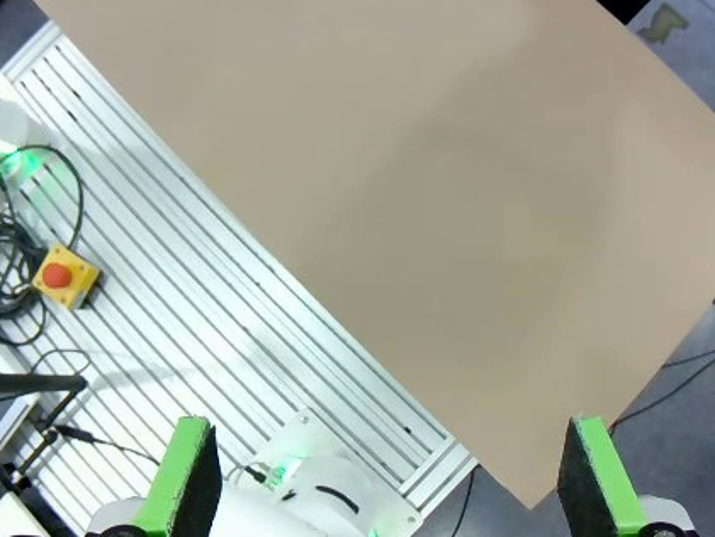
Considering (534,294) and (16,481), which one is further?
(16,481)

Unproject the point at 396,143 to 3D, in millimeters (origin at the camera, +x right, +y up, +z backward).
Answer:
(50, 161, -785)

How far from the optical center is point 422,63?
0.802 meters

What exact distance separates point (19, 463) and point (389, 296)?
64.5 cm

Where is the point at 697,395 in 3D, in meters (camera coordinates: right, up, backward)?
(0.987, -0.368, -1.581)

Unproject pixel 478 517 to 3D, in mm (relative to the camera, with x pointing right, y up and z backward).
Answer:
(325, -677, -1563)

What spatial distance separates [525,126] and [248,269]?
0.444 meters

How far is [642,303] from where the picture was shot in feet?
2.448

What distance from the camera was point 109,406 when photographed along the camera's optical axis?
881mm

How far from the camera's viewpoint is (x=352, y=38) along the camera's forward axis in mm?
810

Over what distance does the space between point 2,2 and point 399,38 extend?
1.884 metres

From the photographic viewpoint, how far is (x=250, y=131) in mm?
792

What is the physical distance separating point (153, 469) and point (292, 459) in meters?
0.222

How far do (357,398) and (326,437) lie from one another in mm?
71

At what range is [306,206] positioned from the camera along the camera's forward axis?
775 mm

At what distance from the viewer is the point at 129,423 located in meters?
0.877

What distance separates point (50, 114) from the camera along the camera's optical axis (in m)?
0.956

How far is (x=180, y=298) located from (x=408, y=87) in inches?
17.73

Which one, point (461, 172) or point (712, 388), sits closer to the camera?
point (461, 172)

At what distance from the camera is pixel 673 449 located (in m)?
1.560

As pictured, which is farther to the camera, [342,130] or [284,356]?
[284,356]

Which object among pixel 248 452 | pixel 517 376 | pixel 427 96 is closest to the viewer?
pixel 517 376

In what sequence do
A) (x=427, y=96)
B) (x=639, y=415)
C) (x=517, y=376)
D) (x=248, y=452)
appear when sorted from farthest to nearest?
(x=639, y=415)
(x=248, y=452)
(x=427, y=96)
(x=517, y=376)
